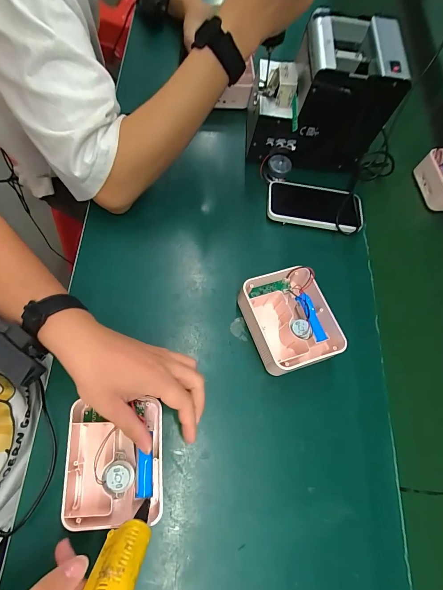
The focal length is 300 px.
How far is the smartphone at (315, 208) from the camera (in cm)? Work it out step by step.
Edges: (267, 198), (363, 216)
Real size parallel to the image plane ≈ 15.4 cm
Apparent size = √((363 − 267)² + (216 − 198)²) = 98 px
Distance = focal length × real size ÷ apparent size = 300 × 15.4 ÷ 98 = 47.1 cm
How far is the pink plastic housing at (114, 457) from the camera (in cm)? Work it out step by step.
Edges: (80, 399), (80, 532)
Real size parallel to the image plane ≈ 14.5 cm
Apparent size = 532 − 399 = 133 px
Distance = focal length × real size ÷ apparent size = 300 × 14.5 ÷ 133 = 32.7 cm
